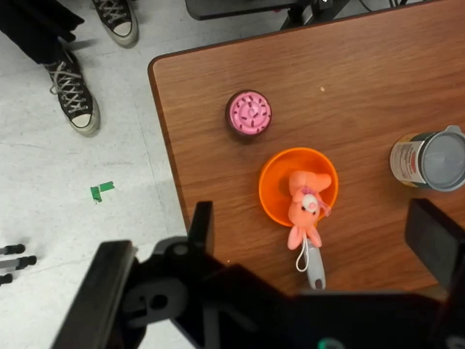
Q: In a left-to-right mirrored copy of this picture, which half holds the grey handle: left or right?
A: left
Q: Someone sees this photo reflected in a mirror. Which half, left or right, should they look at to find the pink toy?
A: left
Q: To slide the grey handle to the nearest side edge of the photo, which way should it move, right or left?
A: right
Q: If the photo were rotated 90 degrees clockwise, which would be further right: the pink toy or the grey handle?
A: the pink toy
